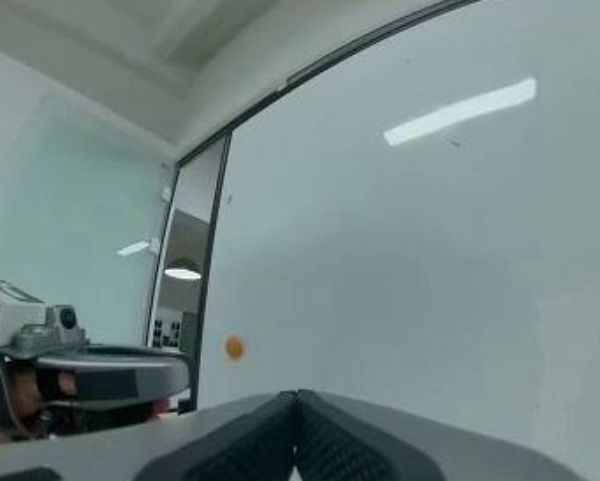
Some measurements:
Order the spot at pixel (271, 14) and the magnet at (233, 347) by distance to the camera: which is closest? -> the magnet at (233, 347)
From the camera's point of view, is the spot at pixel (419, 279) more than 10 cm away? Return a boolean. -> true
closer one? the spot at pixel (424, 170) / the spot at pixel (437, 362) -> the spot at pixel (437, 362)
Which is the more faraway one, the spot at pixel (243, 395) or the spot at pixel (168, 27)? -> the spot at pixel (168, 27)
